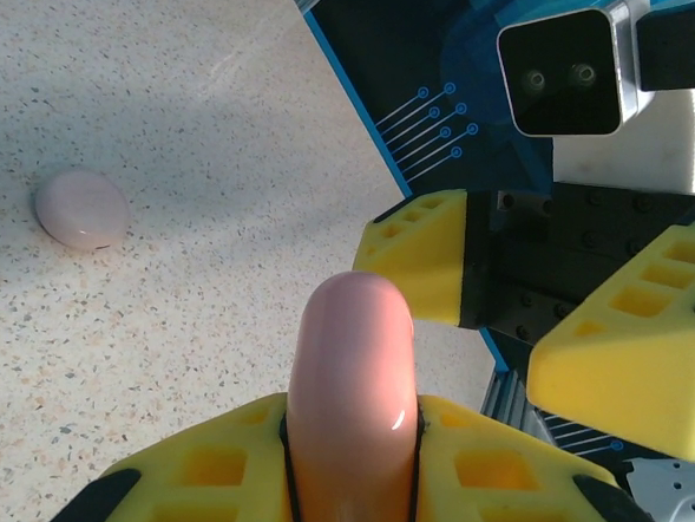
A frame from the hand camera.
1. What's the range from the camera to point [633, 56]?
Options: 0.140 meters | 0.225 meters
0.140 meters
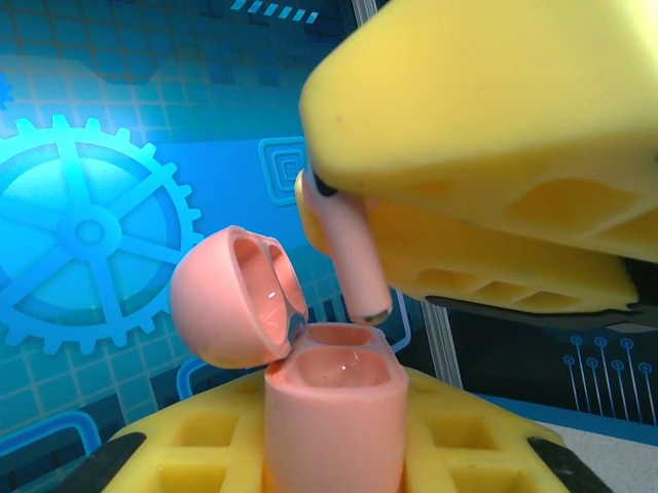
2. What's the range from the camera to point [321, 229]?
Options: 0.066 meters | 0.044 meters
0.066 meters
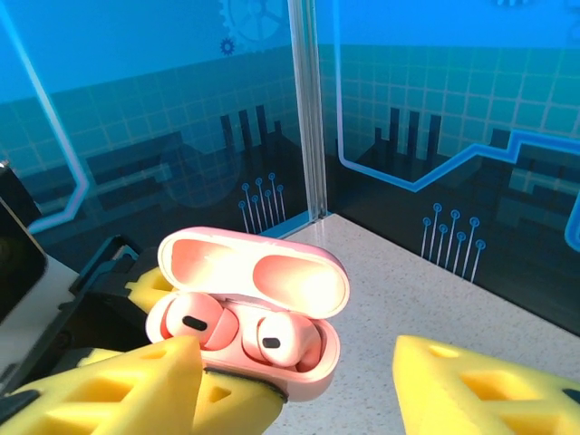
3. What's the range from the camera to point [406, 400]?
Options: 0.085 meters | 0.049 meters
0.085 meters
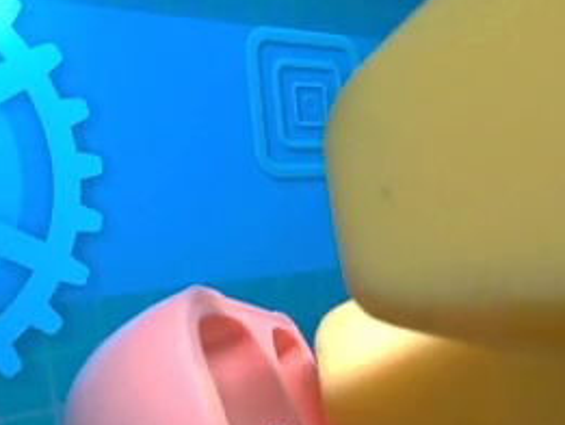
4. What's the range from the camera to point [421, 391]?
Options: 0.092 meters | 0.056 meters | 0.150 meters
0.092 meters
